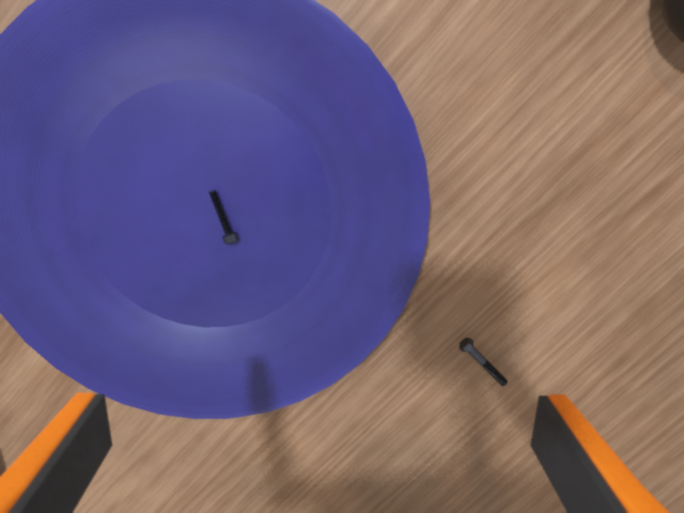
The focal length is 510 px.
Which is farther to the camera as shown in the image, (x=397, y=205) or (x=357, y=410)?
(x=357, y=410)

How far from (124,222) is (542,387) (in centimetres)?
25.4

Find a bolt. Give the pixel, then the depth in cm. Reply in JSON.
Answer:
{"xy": [222, 219], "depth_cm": 25.5}

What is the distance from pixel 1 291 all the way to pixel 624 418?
359 millimetres

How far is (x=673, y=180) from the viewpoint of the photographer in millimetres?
270

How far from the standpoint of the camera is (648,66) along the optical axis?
251mm

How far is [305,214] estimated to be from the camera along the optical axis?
0.262m

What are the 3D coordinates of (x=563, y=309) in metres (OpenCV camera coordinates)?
(0.126, 0.030, 0.290)

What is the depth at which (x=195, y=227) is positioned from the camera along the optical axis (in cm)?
26.1

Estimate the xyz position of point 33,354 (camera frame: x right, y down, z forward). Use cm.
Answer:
(-17.2, 5.4, 28.3)

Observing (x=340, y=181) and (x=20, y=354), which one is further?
(x=20, y=354)

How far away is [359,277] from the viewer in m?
0.266

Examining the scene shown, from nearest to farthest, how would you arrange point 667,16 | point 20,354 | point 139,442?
point 667,16 < point 20,354 < point 139,442

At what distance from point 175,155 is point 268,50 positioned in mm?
68

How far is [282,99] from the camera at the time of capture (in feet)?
0.797

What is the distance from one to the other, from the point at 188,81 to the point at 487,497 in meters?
0.303

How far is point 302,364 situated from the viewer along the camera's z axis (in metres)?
0.276

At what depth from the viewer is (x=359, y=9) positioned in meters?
0.237

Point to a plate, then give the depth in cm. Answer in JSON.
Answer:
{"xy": [149, 223], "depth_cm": 26.0}
